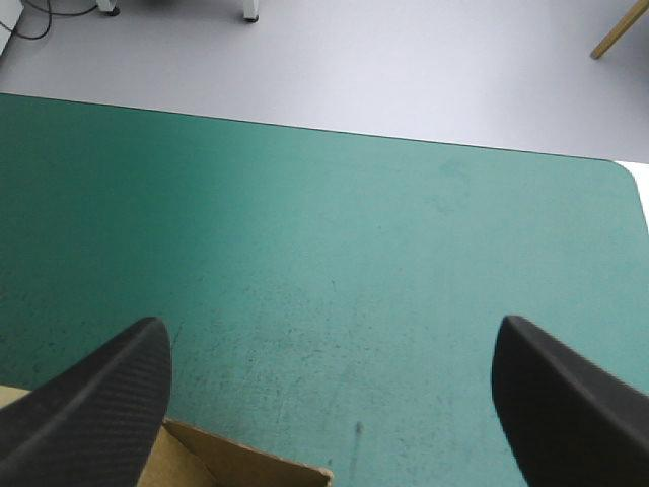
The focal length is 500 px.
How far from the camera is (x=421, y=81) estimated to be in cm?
148.3

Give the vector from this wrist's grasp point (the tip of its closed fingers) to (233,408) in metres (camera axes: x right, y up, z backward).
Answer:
(-0.085, -0.144, -0.350)

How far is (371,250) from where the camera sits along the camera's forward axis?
0.563 m

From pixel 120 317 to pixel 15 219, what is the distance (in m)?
0.181

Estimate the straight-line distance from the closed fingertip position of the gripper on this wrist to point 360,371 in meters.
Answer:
0.389

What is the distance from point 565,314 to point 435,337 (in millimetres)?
142

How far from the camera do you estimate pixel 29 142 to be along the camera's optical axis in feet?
2.076

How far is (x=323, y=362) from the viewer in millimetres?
496

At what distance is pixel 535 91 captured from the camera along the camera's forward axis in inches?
58.27

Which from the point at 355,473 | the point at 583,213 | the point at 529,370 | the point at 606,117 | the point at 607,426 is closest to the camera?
the point at 607,426

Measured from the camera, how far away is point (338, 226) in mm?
579

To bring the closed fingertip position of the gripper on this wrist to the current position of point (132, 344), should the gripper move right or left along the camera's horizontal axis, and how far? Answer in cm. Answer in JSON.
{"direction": "left", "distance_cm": 4.0}

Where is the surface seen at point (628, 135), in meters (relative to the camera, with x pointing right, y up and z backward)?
(0.845, 0.234, -1.402)

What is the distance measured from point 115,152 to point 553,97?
1.282 meters

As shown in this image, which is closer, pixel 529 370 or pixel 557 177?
pixel 529 370

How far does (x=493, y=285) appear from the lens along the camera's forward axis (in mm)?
545

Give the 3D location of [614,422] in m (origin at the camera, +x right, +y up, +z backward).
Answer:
(0.043, -0.030, -0.076)

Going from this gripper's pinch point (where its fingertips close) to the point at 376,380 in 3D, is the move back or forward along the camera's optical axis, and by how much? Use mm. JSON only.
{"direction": "forward", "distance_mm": 366}

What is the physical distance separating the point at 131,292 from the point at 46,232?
129mm

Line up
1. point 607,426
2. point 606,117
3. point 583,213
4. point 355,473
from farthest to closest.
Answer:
point 606,117
point 583,213
point 355,473
point 607,426

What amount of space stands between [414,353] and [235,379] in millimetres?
178

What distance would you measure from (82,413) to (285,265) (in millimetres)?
469

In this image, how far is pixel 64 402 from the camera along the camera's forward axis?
0.081 m

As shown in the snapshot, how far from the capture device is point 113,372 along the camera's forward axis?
9.3 centimetres

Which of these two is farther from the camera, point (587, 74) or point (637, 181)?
point (587, 74)

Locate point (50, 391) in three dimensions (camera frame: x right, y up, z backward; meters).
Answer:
(-0.046, -0.029, -0.086)
